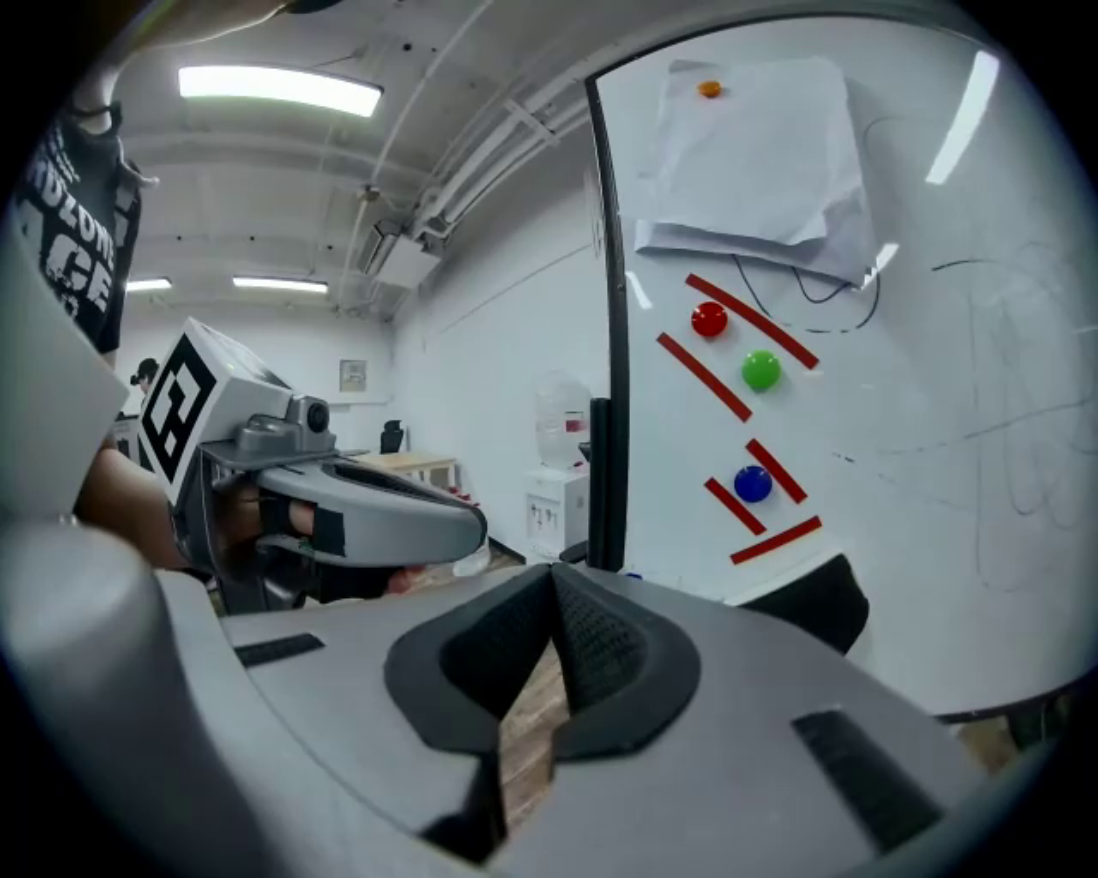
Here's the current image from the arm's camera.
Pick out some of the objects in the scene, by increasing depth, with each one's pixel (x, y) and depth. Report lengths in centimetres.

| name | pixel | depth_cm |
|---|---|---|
| green round magnet | [760, 369] | 16.3 |
| red tape strip | [774, 542] | 16.5 |
| blue round magnet | [752, 484] | 17.2 |
| red tape strip | [754, 446] | 17.7 |
| red round magnet | [709, 319] | 18.5 |
| red tape strip | [712, 486] | 19.9 |
| red tape strip | [681, 354] | 21.0 |
| wooden table | [419, 465] | 223.1 |
| black office chair | [392, 438] | 334.6 |
| framed picture | [352, 374] | 363.0 |

